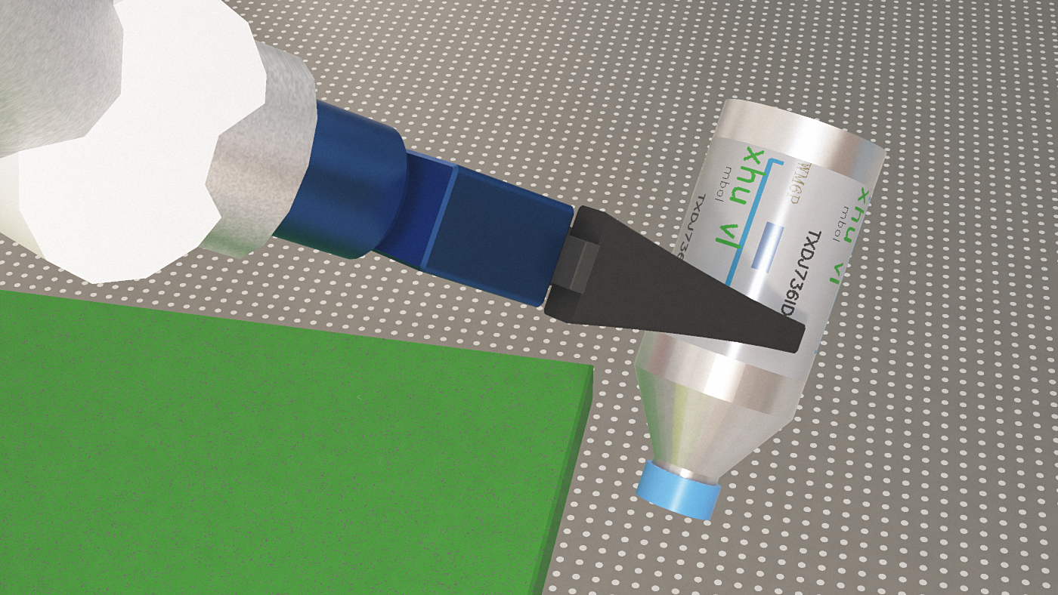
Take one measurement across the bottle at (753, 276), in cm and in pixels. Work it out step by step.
Physical size ≈ 15.2 cm
Endpoints: (671, 509), (809, 118)
Size in the image = √((809 - 671)² + (509 - 118)²) = 415 px
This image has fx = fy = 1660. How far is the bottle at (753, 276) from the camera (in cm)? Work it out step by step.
Distance = focal length × physical size / size in the image = 1660 × 15.2 / 415 = 60.8 cm
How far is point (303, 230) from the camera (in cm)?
50.5
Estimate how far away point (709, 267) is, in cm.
60.3
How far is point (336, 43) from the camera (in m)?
2.85
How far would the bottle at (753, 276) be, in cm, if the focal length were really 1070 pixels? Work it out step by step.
Distance = focal length × physical size / size in the image = 1070 × 15.2 / 415 = 39.2 cm
